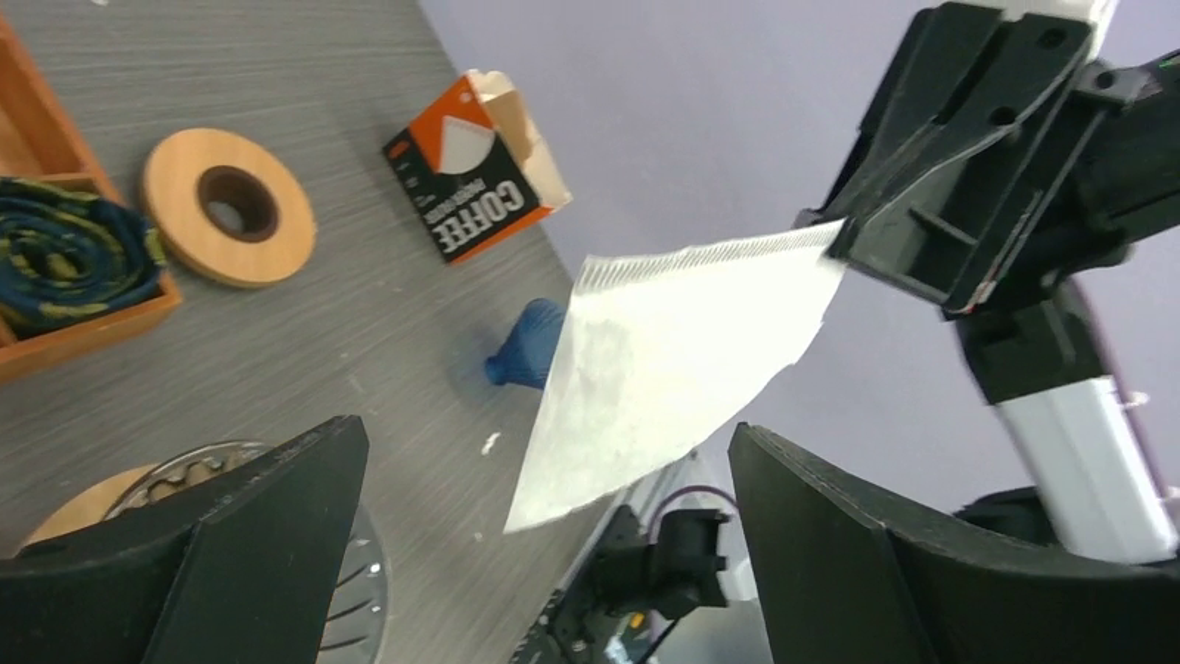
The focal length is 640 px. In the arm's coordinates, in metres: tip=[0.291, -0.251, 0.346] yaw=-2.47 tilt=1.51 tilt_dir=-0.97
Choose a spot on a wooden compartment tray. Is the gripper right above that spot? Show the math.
Wooden compartment tray: pixel (0, 126)
Where the gripper would land: (89, 632)
Error right in the image: about -0.149 m
Error up in the image: about 0.256 m
Image right, in the arm's axes = (cos(yaw), sin(yaw)) = (cos(-2.47), sin(-2.47)) = (-0.783, -0.622)
Image up, in the arm's axes = (-sin(yaw), cos(yaw)) = (0.622, -0.783)
Move = error right * image right + error up * image up = -0.149 * (-0.783, -0.622) + 0.256 * (0.622, -0.783) = (0.276, -0.108) m
Target = tip + move = (0.291, -0.251) + (0.276, -0.108) = (0.567, -0.359) m
Length of the move = sqrt(0.276^2 + (-0.108)^2) = 0.296 m
Lined up (within 0.02 m)? 0.296 >= 0.02, so no
